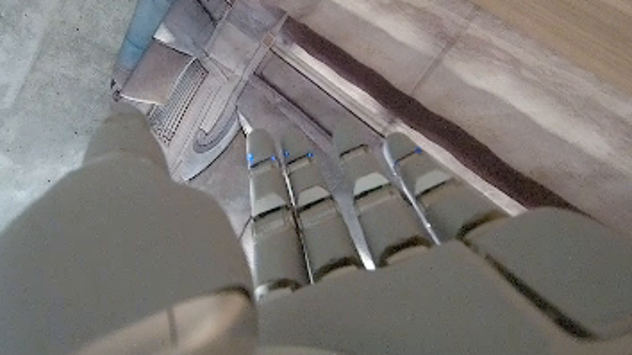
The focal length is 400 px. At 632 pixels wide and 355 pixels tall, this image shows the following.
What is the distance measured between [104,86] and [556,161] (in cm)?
99.5

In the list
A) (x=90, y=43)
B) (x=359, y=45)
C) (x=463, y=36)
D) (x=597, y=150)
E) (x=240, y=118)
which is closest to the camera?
(x=597, y=150)

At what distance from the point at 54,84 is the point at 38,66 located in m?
0.06

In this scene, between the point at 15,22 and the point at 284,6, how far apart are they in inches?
22.63

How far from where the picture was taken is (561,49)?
0.52 metres

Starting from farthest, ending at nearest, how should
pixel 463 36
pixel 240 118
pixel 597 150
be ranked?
pixel 240 118 → pixel 463 36 → pixel 597 150

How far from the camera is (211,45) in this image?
0.87m

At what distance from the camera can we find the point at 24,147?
94.4cm

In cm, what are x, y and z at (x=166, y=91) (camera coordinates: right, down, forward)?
(-36.1, -19.0, 91.5)

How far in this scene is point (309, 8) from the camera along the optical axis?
72.9cm

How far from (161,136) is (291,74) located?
36.6 centimetres

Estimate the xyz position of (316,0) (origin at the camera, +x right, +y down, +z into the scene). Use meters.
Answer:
(-0.002, -0.297, 0.724)

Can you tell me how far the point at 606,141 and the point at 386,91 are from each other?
0.28 m

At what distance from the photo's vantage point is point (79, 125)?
101.6 cm

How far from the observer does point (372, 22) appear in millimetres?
667

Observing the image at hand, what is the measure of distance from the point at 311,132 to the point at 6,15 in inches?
26.75

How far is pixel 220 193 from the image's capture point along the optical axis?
746 millimetres

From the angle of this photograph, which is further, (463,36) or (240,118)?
(240,118)

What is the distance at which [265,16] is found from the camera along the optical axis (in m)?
0.78

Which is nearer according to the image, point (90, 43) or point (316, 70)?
point (316, 70)

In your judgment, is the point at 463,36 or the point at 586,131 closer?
the point at 586,131

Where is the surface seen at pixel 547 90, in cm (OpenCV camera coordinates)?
(28.9, -10.3, 54.2)

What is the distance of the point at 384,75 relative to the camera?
642mm
